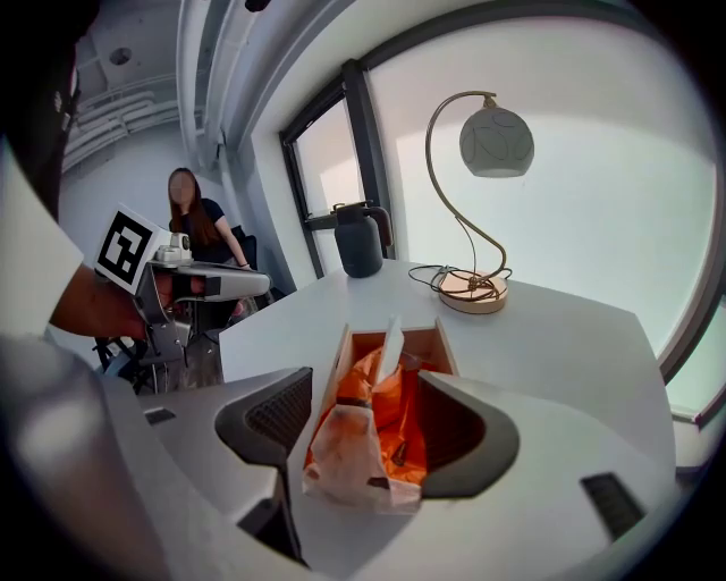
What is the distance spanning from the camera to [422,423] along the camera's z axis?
0.093m

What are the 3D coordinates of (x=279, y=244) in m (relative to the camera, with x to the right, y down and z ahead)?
(-0.757, -0.389, 1.468)

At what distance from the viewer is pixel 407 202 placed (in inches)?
32.72

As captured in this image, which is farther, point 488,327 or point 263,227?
point 263,227

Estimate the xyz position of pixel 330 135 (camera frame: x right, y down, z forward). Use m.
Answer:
(-0.201, -0.996, 0.897)

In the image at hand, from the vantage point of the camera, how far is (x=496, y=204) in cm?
54.0

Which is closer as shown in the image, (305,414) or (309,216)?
(305,414)

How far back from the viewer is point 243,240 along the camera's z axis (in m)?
1.512

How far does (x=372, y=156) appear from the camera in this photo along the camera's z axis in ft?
2.374

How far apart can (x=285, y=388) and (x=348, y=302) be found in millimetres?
348

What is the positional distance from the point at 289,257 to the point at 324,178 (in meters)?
0.774

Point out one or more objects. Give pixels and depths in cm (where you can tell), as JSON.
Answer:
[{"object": "pack", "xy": [386, 387]}, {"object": "holder", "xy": [442, 345], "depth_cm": 16.9}]

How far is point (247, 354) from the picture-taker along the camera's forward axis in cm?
31.2

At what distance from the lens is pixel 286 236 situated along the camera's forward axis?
1.459 metres

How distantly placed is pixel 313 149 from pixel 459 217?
132.6 cm

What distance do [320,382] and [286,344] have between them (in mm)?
131

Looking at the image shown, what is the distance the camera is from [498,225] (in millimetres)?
569
